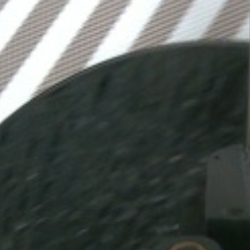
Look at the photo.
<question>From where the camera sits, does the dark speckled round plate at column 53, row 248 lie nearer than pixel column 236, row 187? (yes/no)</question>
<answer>no</answer>
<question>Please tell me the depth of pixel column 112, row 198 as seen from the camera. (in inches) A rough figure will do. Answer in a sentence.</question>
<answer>The estimated depth of pixel column 112, row 198 from the camera is 6 inches.</answer>
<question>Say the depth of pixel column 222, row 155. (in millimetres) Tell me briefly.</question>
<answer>The depth of pixel column 222, row 155 is 103 millimetres.</answer>
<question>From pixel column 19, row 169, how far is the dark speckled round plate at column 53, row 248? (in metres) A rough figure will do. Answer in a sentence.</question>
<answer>The Euclidean distance from pixel column 19, row 169 to the dark speckled round plate at column 53, row 248 measures 0.03 metres.</answer>
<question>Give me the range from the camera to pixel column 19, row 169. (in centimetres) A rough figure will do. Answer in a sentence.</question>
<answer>Pixel column 19, row 169 appears at a camera distance of 16 centimetres.</answer>
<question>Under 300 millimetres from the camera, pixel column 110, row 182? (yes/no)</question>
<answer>yes</answer>
